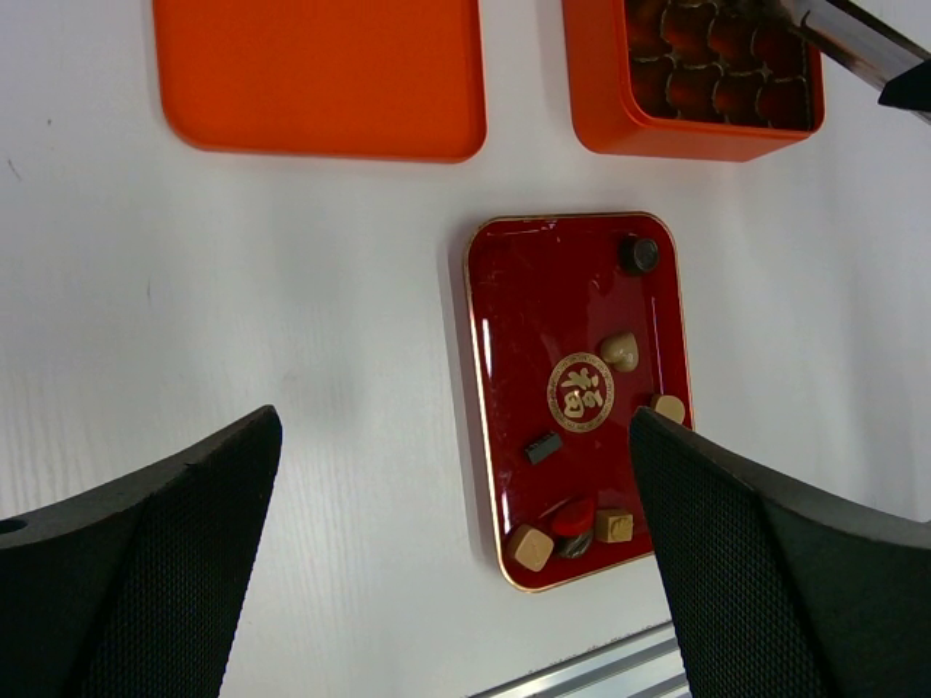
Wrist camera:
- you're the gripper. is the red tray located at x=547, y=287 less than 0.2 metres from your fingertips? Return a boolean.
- false
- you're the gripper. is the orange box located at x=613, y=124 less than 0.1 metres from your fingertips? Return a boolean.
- false
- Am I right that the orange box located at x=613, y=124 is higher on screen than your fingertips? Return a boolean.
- true
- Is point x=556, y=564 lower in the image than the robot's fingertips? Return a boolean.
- true
